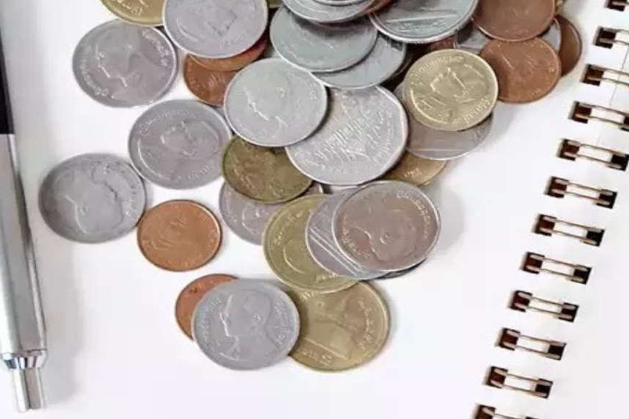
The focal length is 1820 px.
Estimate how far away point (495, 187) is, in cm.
39.8
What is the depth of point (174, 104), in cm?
40.3
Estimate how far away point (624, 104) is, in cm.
39.8
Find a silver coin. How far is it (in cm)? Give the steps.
Location: (354, 139)
Opposite edges: (303, 171), (400, 106)
Size in pixels = √((400 − 303)² + (171 − 106)²) = 117 px
True size ≈ 2.6 cm
Depth = focal length × true size ÷ size in pixels = 1820 × 2.6 ÷ 117 = 40.4 cm
